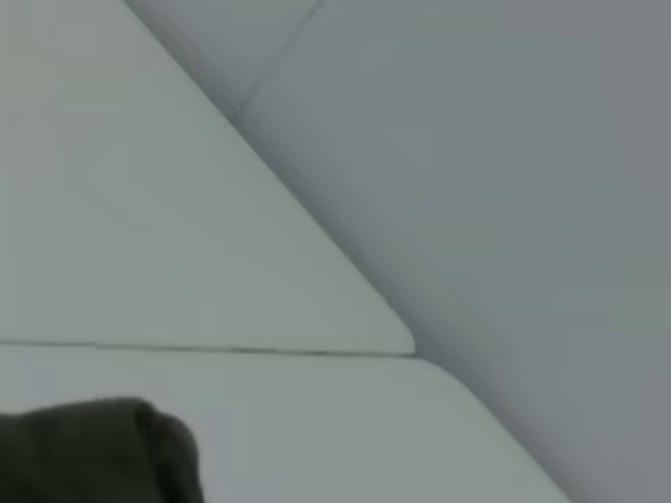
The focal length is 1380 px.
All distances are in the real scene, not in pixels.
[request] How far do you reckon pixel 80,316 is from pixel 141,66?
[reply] 30.8 centimeters
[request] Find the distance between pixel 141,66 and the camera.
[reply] 80.2 centimeters
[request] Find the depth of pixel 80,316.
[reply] 52.4 centimeters
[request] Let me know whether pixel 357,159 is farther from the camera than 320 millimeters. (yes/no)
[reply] Yes
